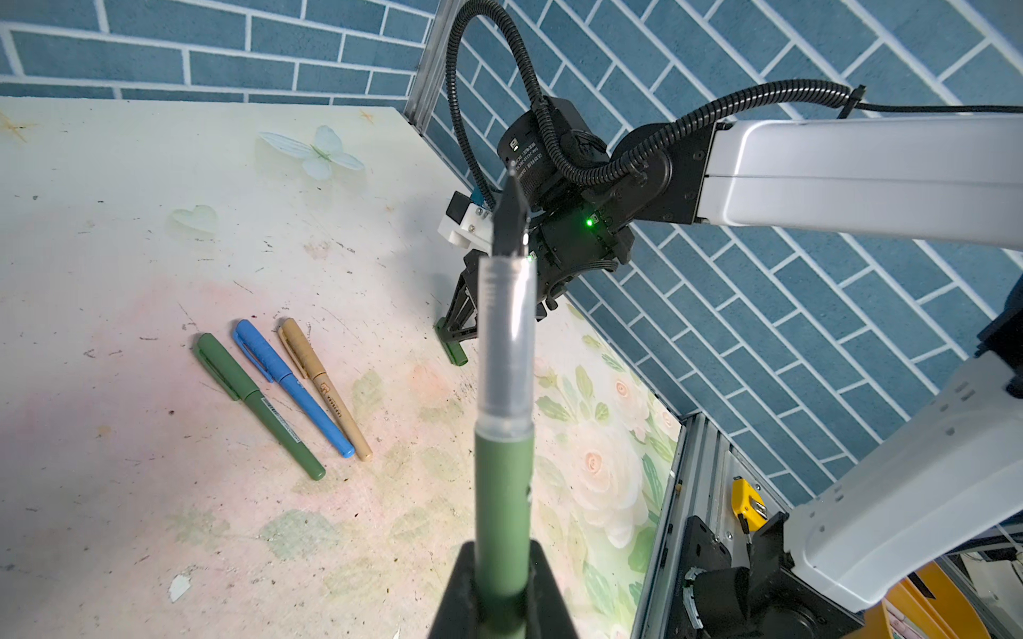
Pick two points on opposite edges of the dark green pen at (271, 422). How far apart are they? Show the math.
Real size ≈ 13.5 cm
Opposite edges: (198, 338), (319, 478)
Size in pixels = √((319 - 198)² + (478 - 338)²) = 185 px
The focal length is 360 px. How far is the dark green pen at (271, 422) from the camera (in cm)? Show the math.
Distance = focal length · real size / size in pixels = 360 · 13.5 / 185 = 26.3 cm
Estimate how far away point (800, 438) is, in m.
0.559
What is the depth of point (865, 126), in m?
0.184
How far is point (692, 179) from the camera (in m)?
0.226
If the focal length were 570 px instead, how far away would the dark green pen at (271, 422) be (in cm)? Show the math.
Distance = focal length · real size / size in pixels = 570 · 13.5 / 185 = 41.6 cm
